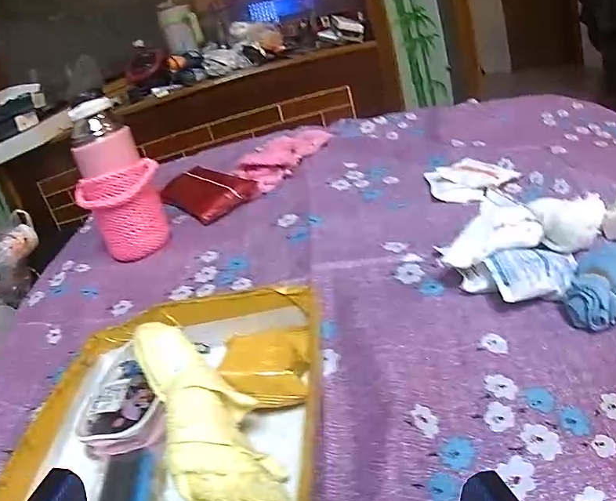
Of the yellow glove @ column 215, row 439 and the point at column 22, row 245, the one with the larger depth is the point at column 22, row 245.
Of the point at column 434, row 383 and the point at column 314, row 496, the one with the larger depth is the point at column 434, row 383.
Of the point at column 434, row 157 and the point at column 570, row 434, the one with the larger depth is the point at column 434, row 157.
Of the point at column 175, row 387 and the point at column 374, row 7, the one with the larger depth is the point at column 374, row 7.
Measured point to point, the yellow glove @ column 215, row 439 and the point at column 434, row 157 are 480 mm apart.
